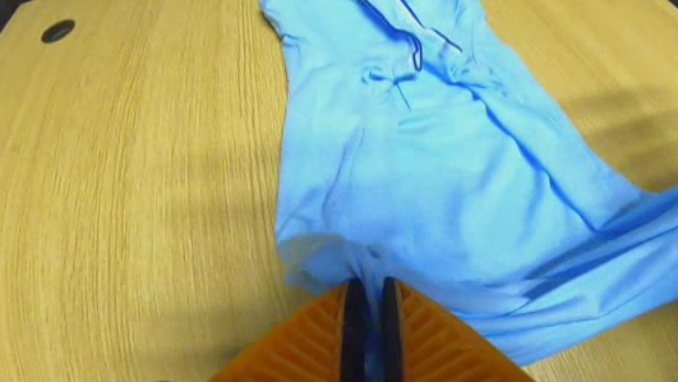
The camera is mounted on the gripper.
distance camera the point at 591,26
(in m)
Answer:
~0.417 m
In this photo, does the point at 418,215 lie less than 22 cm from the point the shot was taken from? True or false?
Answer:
False
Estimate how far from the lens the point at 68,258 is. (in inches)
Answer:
~10.9 in
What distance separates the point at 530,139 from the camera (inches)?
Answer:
~12.1 in
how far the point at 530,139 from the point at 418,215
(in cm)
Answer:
~12.2 cm
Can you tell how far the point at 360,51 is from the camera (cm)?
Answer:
~37.5 cm
